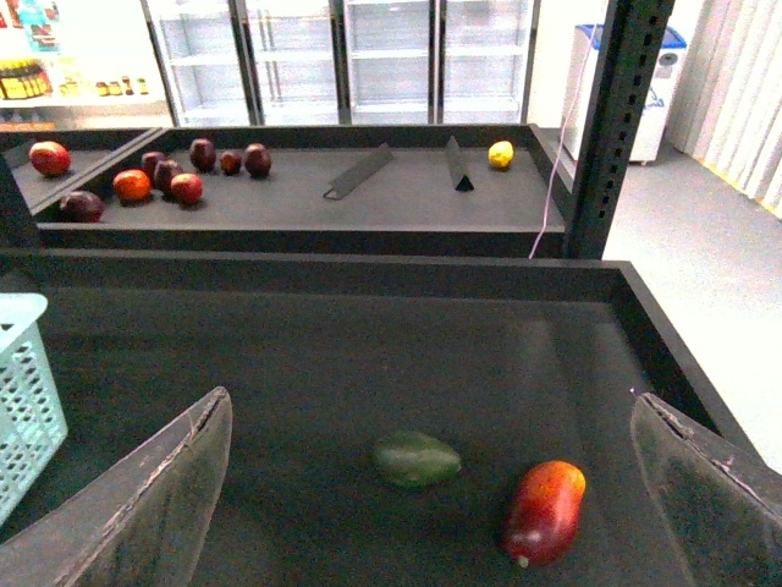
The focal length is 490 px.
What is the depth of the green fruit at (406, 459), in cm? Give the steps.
Actual span ≈ 9.4 cm
Edge pixels: (374, 459), (461, 459)
Span in the image = 461 - 374 = 87 px
Distance = focal length * actual span / span in the image = 490 * 9.4 / 87 = 52.9 cm
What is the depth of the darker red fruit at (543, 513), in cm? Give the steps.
Actual span ≈ 6.3 cm
Edge pixels: (511, 505), (578, 523)
Span in the image = sqrt((578 - 511)^2 + (523 - 505)^2) = 69 px
Distance = focal length * actual span / span in the image = 490 * 6.3 / 69 = 44.7 cm
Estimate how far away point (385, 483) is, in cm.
53.1
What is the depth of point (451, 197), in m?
1.199
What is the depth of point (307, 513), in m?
0.506
